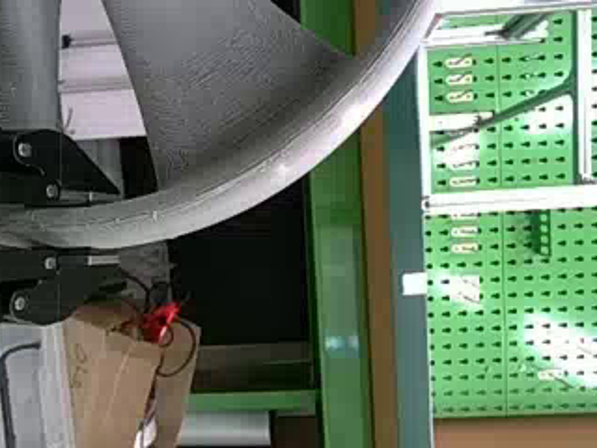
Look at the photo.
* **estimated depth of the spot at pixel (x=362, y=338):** 0.483 m.
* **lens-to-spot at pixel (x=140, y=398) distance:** 0.678 m.
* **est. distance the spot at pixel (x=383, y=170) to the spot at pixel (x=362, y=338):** 0.220 m.
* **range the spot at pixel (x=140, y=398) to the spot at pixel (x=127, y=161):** 0.811 m.
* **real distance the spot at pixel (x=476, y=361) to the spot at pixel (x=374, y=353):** 0.959 m.
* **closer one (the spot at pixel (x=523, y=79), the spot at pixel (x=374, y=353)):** The spot at pixel (x=374, y=353).
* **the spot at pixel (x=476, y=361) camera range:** 1.256 m.
